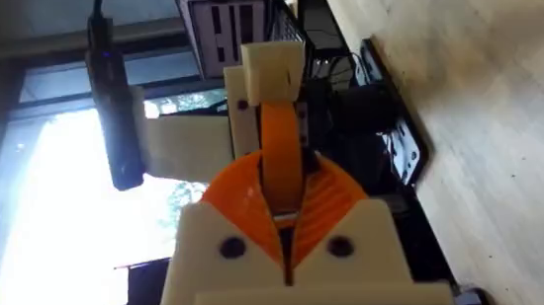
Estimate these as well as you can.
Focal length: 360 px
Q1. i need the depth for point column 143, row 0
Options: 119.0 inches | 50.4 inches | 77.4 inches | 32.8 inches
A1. 119.0 inches

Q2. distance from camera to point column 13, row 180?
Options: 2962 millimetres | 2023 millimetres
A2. 2962 millimetres

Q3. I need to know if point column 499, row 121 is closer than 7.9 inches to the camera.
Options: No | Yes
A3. No

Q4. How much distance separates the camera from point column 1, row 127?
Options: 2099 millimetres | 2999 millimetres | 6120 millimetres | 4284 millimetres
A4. 2999 millimetres

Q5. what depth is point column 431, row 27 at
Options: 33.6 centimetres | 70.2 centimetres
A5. 33.6 centimetres

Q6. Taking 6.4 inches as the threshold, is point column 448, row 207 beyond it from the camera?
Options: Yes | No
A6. Yes

